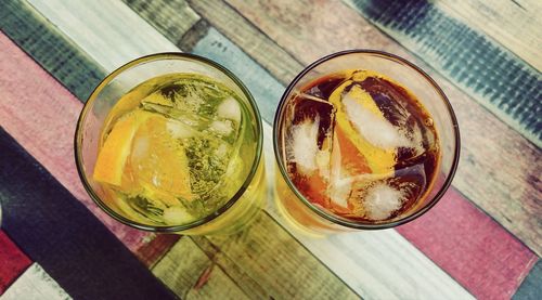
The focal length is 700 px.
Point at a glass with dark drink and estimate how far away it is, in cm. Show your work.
Pixel: (362, 144)
Endpoints: (278, 205), (440, 90)
Size in the image = sqrt((440 - 278)^2 + (205 - 90)^2) = 199 px
Physical size ≈ 8.3 cm
Distance = focal length * physical size / size in the image = 700 * 8.3 / 199 = 29.2 cm
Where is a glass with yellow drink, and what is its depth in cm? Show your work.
Pixel: (172, 146)
Endpoints: (90, 96), (261, 198)
Size in the image = sqrt((261 - 90)^2 + (198 - 96)^2) = 199 px
Physical size ≈ 8.3 cm
Distance = focal length * physical size / size in the image = 700 * 8.3 / 199 = 29.2 cm
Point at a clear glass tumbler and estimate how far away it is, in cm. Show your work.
Pixel: (244, 157)
Endpoints: (92, 92), (261, 200)
Size in the image = sqrt((261 - 92)^2 + (200 - 92)^2) = 201 px
Physical size ≈ 8.3 cm
Distance = focal length * physical size / size in the image = 700 * 8.3 / 201 = 28.9 cm
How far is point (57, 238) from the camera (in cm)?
34.4
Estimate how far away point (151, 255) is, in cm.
34.1
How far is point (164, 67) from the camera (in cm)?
29.2
